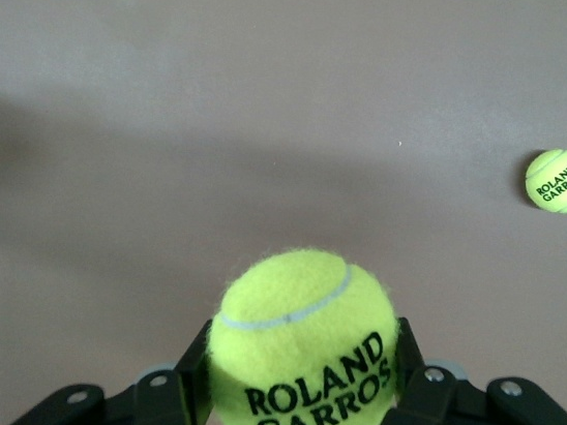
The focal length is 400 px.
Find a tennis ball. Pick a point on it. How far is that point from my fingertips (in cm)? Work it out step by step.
Where the fingertips would meet: at (307, 334), depth: about 16.4 cm
Tennis ball: at (302, 339), depth: about 11.4 cm
Forward = object depth - fingertip depth = 11.4 - 16.4 = -5.0 cm
Right of the fingertips: about 0.2 cm
Down from the fingertips: about -1.7 cm
Total distance = sqrt(forward^2 + right^2 + down^2) = sqrt((-5.0)^2 + 0.2^2 + (-1.7)^2) = 5.3 cm
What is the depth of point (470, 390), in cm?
11.2
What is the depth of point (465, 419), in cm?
10.2
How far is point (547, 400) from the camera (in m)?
0.099
